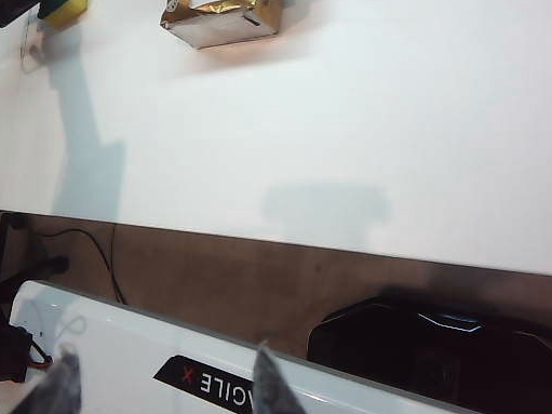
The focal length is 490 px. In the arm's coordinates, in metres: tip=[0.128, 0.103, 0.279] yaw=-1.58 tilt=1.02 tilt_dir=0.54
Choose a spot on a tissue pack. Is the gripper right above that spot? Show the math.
Tissue pack: pixel (232, 18)
Spot straight below the gripper: (494, 323)
Error right in the image ≈ -0.156 m
Error up in the image ≈ 0.234 m
Image right, in the arm's axes = (cos(yaw), sin(yaw)) = (cos(-1.58), sin(-1.58)) = (-0.009, -1.000)
Image up, in the arm's axes = (-sin(yaw), cos(yaw)) = (1.000, -0.009)
Move = error right × image right + error up × image up = -0.156 × (-0.009, -1.000) + 0.234 × (1.000, -0.009) = (0.235, 0.154) m
Goal = tip + move = (0.128, 0.103) + (0.235, 0.154) = (0.363, 0.257) m
Distance to move = √(0.235² + 0.154²) = 0.281 m
Lined up (within 0.02 m)? 0.281 ≥ 0.02, so no
